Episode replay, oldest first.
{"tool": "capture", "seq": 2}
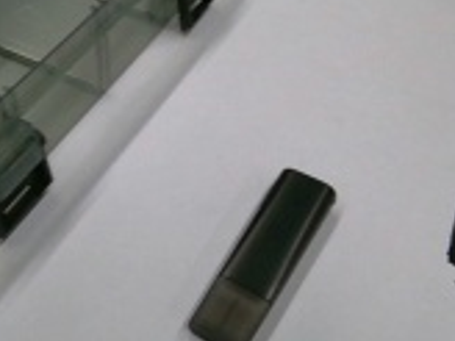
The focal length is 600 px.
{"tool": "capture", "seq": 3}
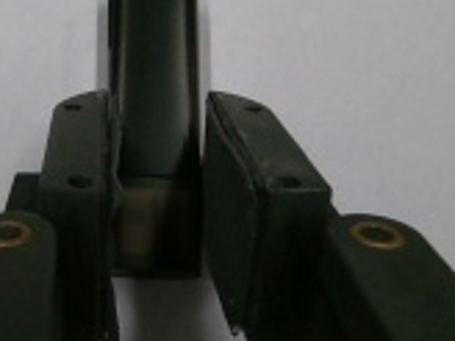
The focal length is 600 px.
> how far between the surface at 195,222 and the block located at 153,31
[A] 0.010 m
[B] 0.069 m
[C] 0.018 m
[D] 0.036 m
D
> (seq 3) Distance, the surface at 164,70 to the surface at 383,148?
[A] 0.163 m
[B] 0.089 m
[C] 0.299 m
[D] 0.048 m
D
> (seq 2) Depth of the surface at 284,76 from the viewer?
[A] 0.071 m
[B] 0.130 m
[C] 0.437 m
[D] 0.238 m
D
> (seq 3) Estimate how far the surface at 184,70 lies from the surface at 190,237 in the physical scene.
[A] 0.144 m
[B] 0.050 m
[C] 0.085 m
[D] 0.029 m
D
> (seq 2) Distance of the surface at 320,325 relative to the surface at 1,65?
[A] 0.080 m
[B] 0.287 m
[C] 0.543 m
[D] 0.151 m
D
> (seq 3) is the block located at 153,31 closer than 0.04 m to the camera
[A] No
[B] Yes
A
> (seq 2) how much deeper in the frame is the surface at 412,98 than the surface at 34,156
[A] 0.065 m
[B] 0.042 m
A
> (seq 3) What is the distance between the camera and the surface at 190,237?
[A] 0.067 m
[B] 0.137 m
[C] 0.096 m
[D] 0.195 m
C
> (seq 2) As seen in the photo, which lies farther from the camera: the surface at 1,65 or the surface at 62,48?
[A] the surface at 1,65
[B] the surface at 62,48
A
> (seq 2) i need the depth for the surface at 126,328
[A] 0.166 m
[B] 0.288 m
A
